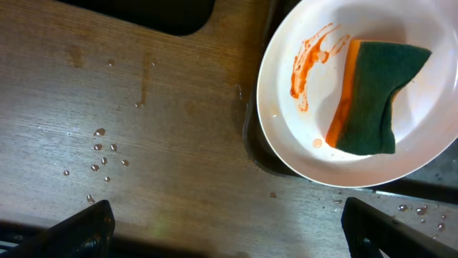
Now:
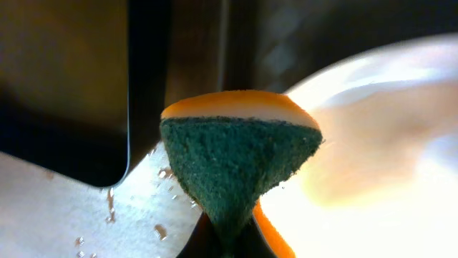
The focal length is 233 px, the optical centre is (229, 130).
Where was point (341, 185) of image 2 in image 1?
[322, 60]
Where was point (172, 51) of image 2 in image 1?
out of view
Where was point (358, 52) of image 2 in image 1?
out of view
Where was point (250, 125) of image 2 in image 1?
moved
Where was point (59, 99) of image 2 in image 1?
out of view
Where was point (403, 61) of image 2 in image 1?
out of view
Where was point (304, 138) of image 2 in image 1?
moved
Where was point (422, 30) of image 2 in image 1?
out of view
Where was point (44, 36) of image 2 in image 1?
out of view
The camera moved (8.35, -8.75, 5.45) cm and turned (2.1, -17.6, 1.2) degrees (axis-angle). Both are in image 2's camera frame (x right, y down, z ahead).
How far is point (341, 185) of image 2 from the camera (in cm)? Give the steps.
Same point in image 1: (322, 60)
Lens distortion: small
With the camera's turn undone = (322, 60) rotated by (-2.1, 17.6, -1.2) degrees = (416, 53)
Disparity in y = 53 − 185 = -132 px
Pixels from centre = 53 − 130 = -77 px
Depth = (focal length × move down − pixels from centre × move ahead) / disparity = (233 × (-8.75) − (-77) × 5.45) / (-132) = (-2038.75 − (-419.65)) / (-132) = -1619.1 / (-132) = 12.3 cm
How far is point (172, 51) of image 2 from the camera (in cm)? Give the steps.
Same point in image 1: out of view, so can't triangulate
Estimated depth ≈ 13.2 cm
